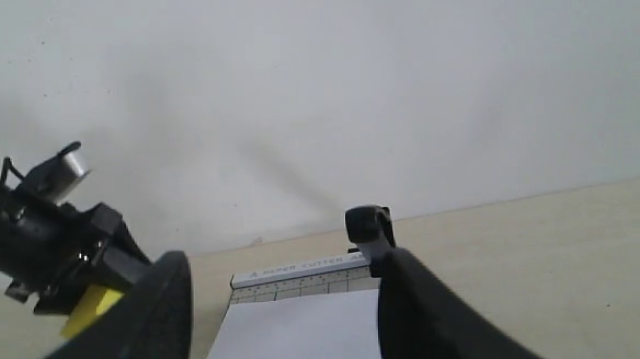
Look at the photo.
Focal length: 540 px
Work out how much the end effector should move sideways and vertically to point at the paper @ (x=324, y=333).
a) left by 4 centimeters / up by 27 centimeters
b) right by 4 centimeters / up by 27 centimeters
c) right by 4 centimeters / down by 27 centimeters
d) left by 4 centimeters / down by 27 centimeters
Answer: c
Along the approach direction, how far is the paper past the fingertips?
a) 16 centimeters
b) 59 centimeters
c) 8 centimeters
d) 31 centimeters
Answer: d
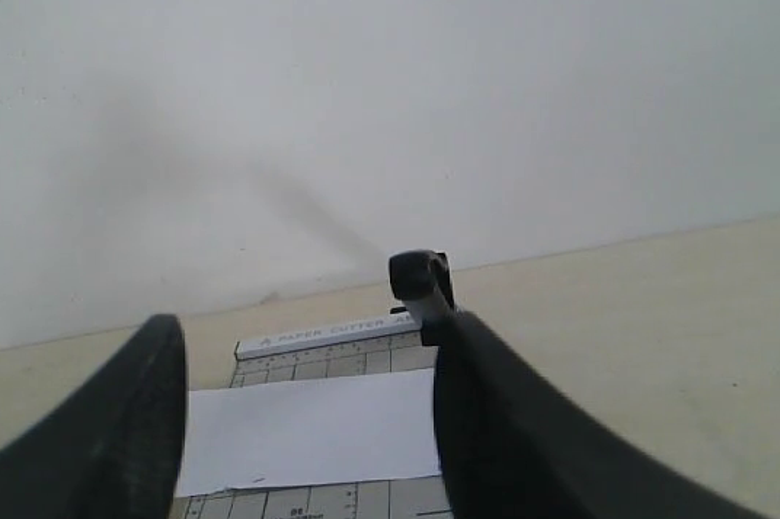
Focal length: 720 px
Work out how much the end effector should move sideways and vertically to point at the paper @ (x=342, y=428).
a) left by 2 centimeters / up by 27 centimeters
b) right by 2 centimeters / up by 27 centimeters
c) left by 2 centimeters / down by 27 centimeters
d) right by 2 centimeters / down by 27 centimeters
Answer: d
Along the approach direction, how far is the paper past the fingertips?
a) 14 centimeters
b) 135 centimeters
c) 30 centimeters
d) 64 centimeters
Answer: c
